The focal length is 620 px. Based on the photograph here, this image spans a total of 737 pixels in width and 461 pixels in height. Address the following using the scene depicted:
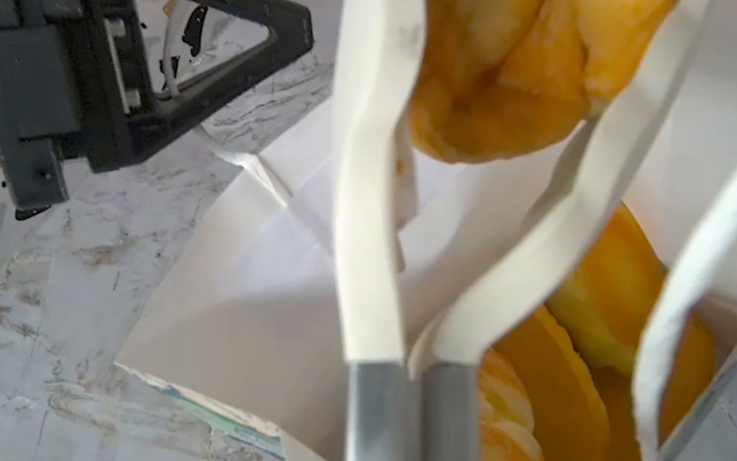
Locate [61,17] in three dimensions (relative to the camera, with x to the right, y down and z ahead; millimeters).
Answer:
(-81, -53, 172)

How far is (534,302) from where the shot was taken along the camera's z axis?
0.08m

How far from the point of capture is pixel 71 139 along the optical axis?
195mm

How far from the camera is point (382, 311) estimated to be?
0.07 meters

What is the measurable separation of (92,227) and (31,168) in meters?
0.46

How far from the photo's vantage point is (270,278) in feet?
0.70

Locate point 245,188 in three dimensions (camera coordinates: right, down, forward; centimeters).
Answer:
(-3.8, -1.2, 19.8)

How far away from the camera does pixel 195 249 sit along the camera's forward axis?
0.19 metres

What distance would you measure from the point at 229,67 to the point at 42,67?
0.07 m

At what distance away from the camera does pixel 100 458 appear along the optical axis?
0.48 meters

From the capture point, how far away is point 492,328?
0.08 metres

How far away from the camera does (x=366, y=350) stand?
72 millimetres

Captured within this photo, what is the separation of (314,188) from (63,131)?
75 mm

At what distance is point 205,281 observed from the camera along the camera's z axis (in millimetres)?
195

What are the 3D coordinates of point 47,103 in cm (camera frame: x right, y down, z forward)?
(-8.5, -3.2, 17.2)
